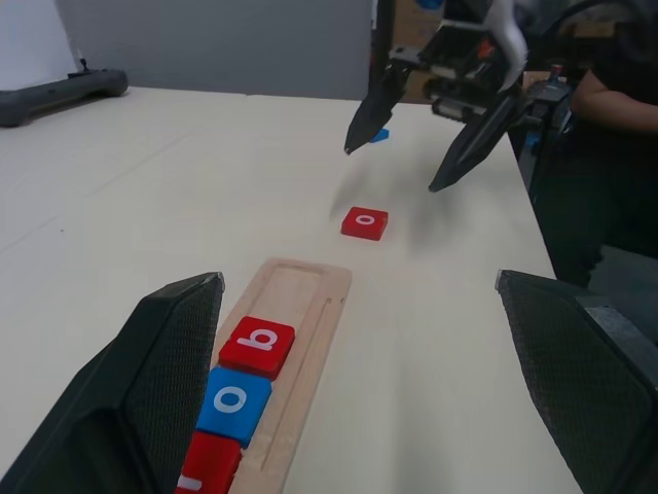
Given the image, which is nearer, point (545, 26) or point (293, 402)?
point (293, 402)

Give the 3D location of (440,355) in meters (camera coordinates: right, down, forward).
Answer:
(0.059, 0.056, 0.213)

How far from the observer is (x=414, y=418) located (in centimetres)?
18.2

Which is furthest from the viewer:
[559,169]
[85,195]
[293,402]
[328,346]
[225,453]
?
[559,169]

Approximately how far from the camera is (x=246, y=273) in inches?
10.68

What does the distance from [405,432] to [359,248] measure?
0.14m

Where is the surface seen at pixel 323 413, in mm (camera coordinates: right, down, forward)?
(-3, 75, 185)

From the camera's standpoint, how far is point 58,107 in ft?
1.99

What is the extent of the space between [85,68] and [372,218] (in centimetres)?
63.0

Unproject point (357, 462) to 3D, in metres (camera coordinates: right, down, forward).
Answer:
(0.012, 0.088, 0.166)

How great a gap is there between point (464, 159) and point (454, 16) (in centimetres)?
9.1

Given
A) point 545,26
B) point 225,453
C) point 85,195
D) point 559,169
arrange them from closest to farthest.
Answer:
1. point 225,453
2. point 545,26
3. point 85,195
4. point 559,169

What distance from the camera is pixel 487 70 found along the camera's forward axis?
252 millimetres

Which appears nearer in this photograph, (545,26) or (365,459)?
(365,459)

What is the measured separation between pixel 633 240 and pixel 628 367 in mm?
1103

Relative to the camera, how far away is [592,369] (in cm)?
6.9

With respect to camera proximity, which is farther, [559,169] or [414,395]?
[559,169]

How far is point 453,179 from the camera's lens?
0.25 meters

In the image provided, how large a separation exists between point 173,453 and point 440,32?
0.28 m

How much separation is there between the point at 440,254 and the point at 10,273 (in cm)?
29.7

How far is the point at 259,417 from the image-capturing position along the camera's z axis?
17.4 centimetres

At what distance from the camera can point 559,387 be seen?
7.8cm

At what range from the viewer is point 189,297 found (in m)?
0.08
